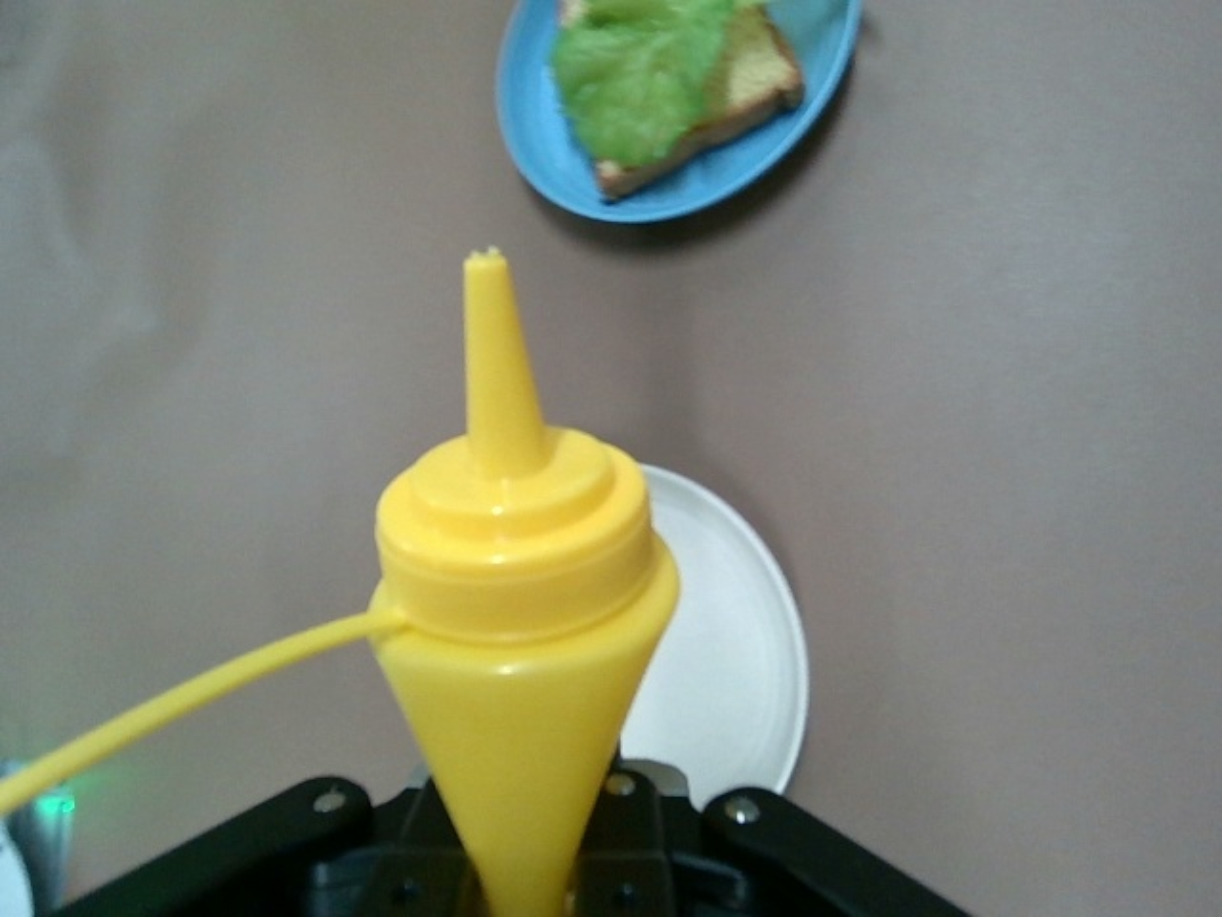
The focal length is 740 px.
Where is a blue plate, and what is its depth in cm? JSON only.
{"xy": [711, 170], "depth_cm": 37.1}
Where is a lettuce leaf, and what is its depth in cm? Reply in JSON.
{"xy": [634, 62], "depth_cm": 36.7}
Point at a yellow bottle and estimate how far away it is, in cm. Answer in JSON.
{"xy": [531, 581], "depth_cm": 9.2}
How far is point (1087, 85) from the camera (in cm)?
31.5
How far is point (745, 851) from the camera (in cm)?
10.1
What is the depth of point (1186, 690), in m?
0.283
